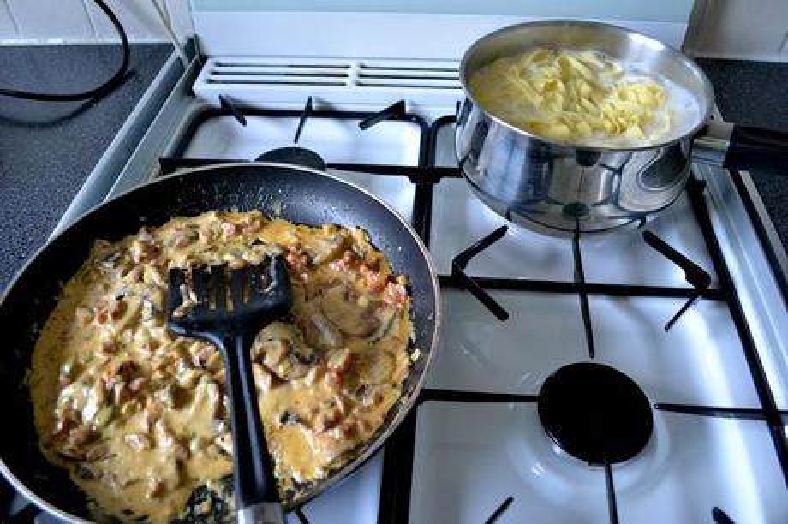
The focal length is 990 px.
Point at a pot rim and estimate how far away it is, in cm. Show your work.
Location: (648, 40)
Edges: (459, 65), (713, 100)
Size in pixels = sqrt((713 - 459)**2 + (100 - 65)**2) = 256 px
Physical size ~ 17.7 cm
Depth = focal length * physical size / size in pixels = 990 * 17.7 / 256 = 68.4 cm
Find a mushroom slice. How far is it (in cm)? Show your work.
Location: (283, 351)
Edges: (259, 333), (307, 370)
Size in pixels = sqrt((307 - 259)**2 + (370 - 333)**2) = 61 px
Physical size ~ 3.9 cm
Depth = focal length * physical size / size in pixels = 990 * 3.9 / 61 = 63.3 cm
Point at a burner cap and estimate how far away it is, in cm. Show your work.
Location: (595, 413)
Edges: (542, 386), (648, 439)
Size in pixels = sqrt((648 - 542)**2 + (439 - 386)**2) = 119 px
Physical size ~ 7.2 cm
Depth = focal length * physical size / size in pixels = 990 * 7.2 / 119 = 59.9 cm
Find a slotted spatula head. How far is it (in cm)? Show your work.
Location: (226, 298)
Edges: (168, 310), (288, 288)
Size in pixels = sqrt((288 - 168)**2 + (310 - 288)**2) = 122 px
Physical size ~ 7.8 cm
Depth = focal length * physical size / size in pixels = 990 * 7.8 / 122 = 63.3 cm
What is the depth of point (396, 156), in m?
0.81
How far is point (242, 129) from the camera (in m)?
0.83
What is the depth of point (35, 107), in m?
0.85
